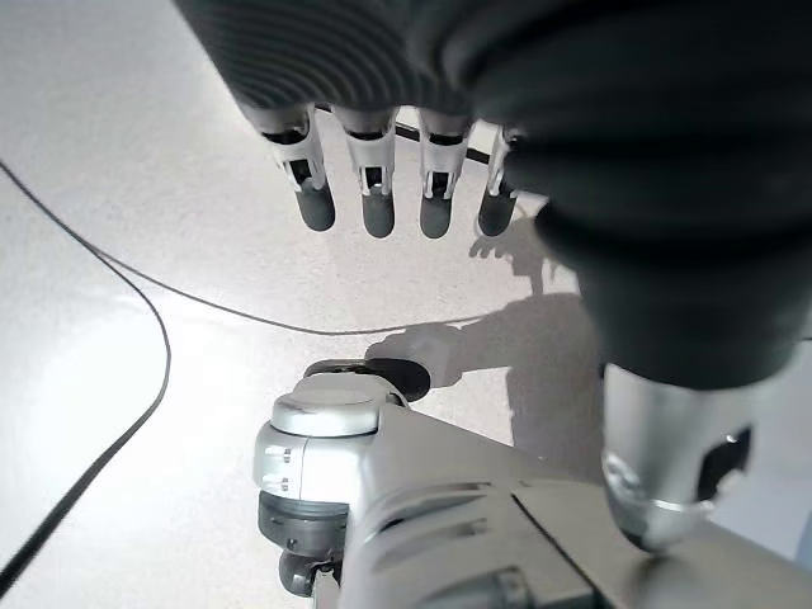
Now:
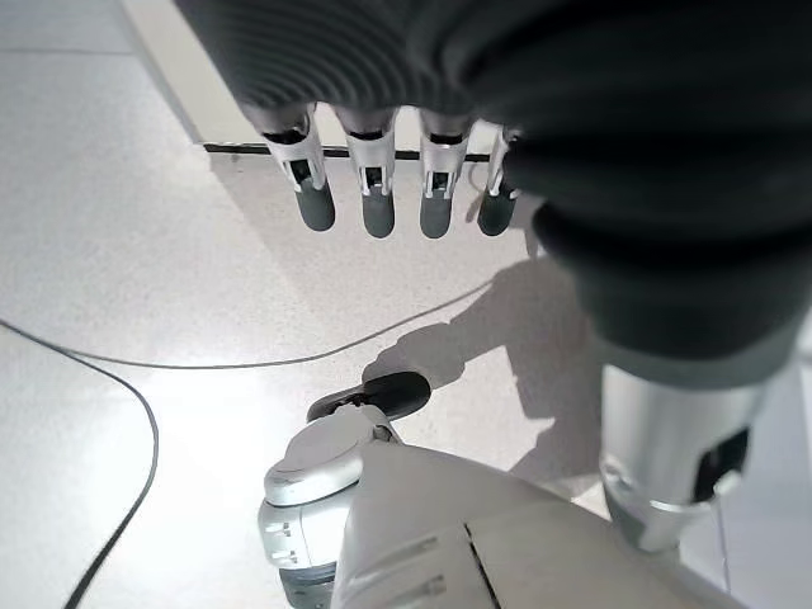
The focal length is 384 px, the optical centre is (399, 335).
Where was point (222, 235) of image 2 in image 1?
[272, 179]
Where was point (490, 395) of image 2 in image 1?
[485, 407]
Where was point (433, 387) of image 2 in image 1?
[432, 384]
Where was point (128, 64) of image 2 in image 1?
out of view
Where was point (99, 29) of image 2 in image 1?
out of view
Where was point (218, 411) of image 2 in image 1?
[220, 346]
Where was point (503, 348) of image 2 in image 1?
[505, 368]
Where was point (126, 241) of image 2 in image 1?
[178, 157]
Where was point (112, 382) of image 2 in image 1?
[127, 288]
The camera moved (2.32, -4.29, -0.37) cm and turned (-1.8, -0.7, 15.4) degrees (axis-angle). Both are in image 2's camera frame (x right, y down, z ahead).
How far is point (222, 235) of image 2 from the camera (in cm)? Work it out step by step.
In image 1: (272, 179)
Lens distortion: small
Without the rotation = (272, 179) rotated by (1.8, 0.7, -15.4) degrees = (237, 205)
Parallax in y = 205 − 235 = -30 px
Pixels from centre = 205 − 335 = -130 px
Depth = (focal length × move down − pixels from centre × move ahead) / parallax = (384 × (-4.29) − (-130) × (-0.37)) / (-30) = (-1647.36 − 48.1) / (-30) = -1695.46 / (-30) = 56.5 cm
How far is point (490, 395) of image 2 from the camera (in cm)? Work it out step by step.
In image 1: (485, 407)
Lens distortion: small
Without the rotation = (485, 407) rotated by (1.8, 0.7, -15.4) degrees = (504, 369)
Parallax in y = 369 − 395 = -26 px
Pixels from centre = 369 − 335 = 34 px
Depth = (focal length × move down − pixels from centre × move ahead) / parallax = (384 × (-4.29) − 34 × (-0.37)) / (-26) = (-1647.36 − (-12.58)) / (-26) = -1634.78 / (-26) = 62.9 cm
